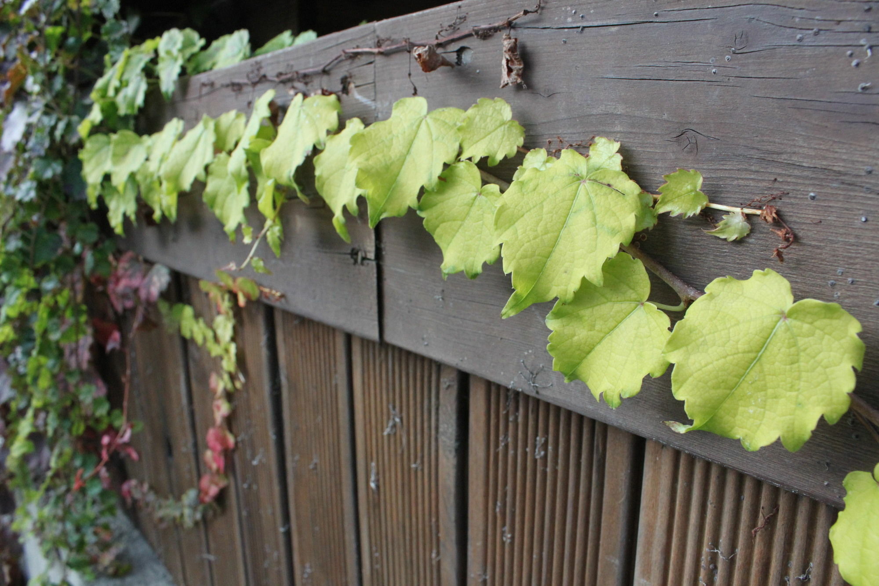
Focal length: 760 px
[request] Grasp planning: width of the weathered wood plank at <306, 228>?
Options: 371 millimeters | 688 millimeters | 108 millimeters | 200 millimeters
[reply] 200 millimeters
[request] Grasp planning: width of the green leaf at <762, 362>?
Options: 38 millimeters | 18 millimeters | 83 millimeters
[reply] 83 millimeters
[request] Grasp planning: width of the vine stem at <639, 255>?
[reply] 5 millimeters
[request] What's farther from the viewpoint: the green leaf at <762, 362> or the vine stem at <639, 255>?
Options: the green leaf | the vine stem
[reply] the vine stem
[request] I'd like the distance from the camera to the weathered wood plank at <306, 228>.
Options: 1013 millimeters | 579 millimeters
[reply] 579 millimeters
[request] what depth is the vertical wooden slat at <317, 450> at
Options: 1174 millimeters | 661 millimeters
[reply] 661 millimeters
